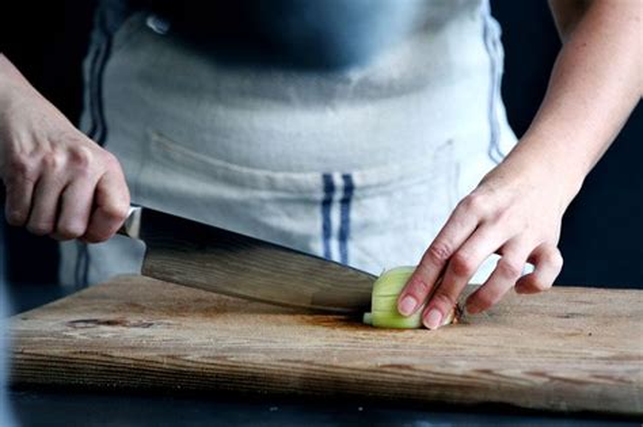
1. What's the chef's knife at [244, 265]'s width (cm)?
About 4.4 cm, judging by the image.
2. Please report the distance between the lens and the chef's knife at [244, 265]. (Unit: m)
The depth is 1.336 m.
